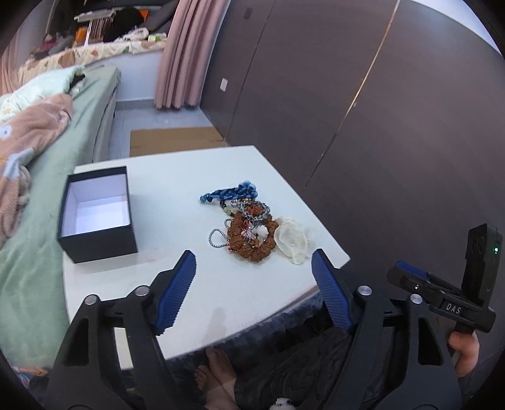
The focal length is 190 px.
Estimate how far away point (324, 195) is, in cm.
76.6
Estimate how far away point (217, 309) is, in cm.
20.9
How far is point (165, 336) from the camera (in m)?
0.163
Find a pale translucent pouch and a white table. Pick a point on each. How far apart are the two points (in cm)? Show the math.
Pale translucent pouch: pixel (292, 241), depth ≈ 29.9 cm
White table: pixel (210, 289), depth ≈ 22.6 cm
Offset across the image ≈ 12.6 cm
Depth offset = 29.9 - 22.6 = 7.3 cm
Total distance = √(offset across the image² + depth offset²) = √(12.6² + 7.3²) = 14.6 cm
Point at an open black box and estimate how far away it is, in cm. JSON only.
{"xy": [96, 213], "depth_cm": 23.3}
